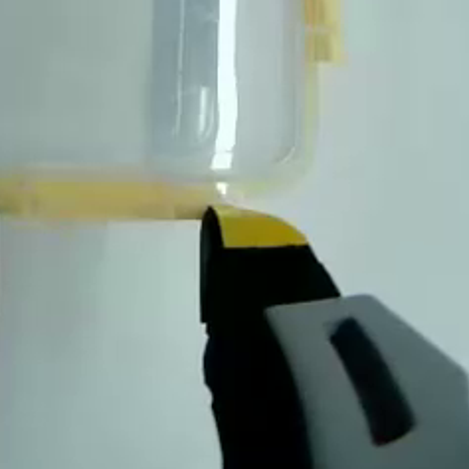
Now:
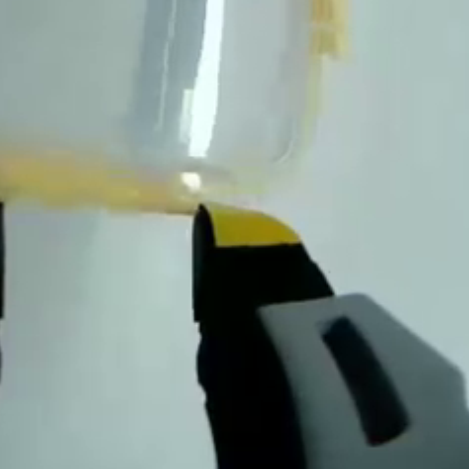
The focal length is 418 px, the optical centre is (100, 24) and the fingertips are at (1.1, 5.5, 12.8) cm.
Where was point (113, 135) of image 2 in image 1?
[130, 146]
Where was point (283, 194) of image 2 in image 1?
[289, 194]
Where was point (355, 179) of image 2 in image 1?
[364, 170]
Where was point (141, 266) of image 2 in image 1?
[152, 272]
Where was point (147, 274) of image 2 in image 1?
[161, 276]
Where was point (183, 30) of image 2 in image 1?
[193, 33]
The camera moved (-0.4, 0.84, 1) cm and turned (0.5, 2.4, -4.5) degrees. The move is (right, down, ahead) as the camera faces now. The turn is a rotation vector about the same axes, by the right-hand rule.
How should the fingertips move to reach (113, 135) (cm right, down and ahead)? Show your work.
Same point in image 1: (130, 146)
Lens distortion: too large to triangulate
Depth ≈ 17.6 cm
Right of the camera = (x - centre x) * depth / focal length = (113 - 100) * 17.6 / 418 = 0.5 cm
Down from the camera = (y - centre y) * depth / focal length = (135 - 24) * 17.6 / 418 = 4.7 cm
Offset = (right, down, depth) - fingertips = (0.5, 4.7, 17.6) - (1.1, 5.5, 12.8) = (-0.6, -0.8, 4.8) cm
If I closed now, would that point be between the fingertips? no
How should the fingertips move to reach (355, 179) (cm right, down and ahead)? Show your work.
Same point in image 1: (364, 170)
Lens distortion: too large to triangulate
Depth ≈ 18.6 cm
Right of the camera ≈ 13.9 cm
Down from the camera ≈ 8.4 cm
Offset = (right, down, depth) - fingertips = (13.9, 8.4, 18.6) - (1.1, 5.5, 12.8) = (12.8, 2.9, 5.8) cm
If I closed now, would that point be between the fingertips? no
